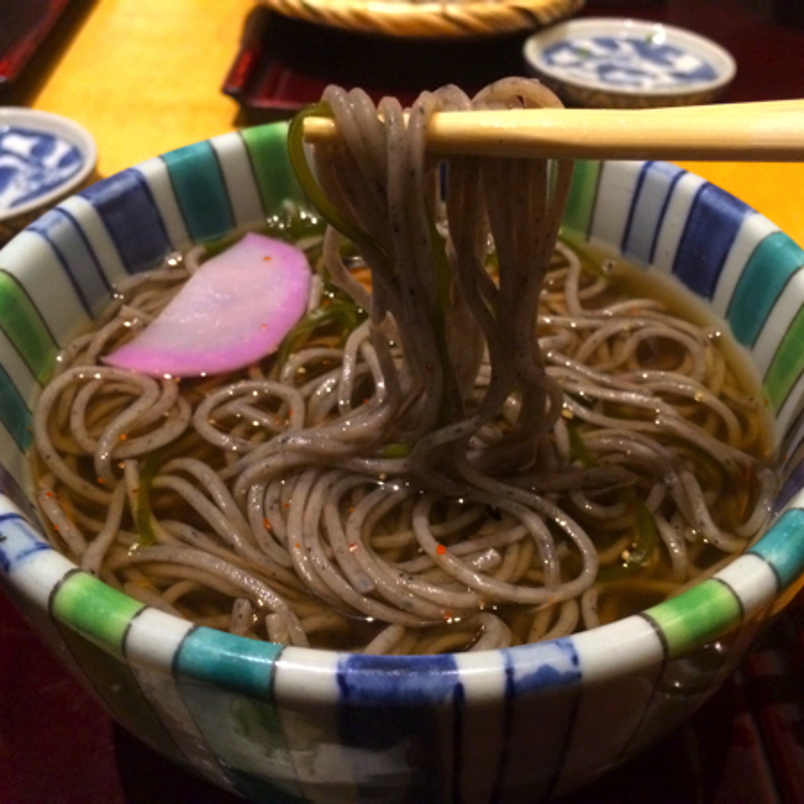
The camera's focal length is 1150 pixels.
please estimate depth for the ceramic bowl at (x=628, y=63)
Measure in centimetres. about 51.4 cm
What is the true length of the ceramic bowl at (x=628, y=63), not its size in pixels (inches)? about 3.7 in
